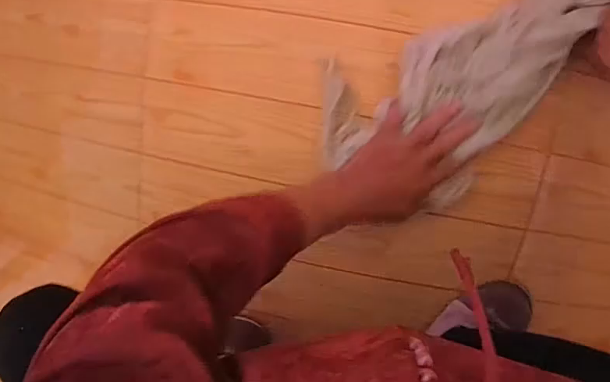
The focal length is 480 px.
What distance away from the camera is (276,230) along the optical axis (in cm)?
39.6

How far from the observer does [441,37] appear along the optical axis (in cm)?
46.6

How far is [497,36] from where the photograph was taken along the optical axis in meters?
0.45

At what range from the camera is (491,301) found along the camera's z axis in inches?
21.91

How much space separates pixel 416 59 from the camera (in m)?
0.48

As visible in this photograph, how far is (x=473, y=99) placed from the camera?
471mm

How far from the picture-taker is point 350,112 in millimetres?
534

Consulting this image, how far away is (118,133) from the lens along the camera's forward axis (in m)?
0.63

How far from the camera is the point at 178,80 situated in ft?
1.87

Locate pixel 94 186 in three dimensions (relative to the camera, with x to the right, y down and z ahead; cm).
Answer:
(-31.5, -0.1, 67.1)
